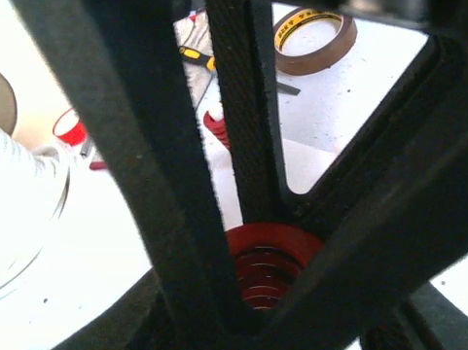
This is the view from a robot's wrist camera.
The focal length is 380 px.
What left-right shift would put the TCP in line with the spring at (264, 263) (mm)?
Left: 5 mm.

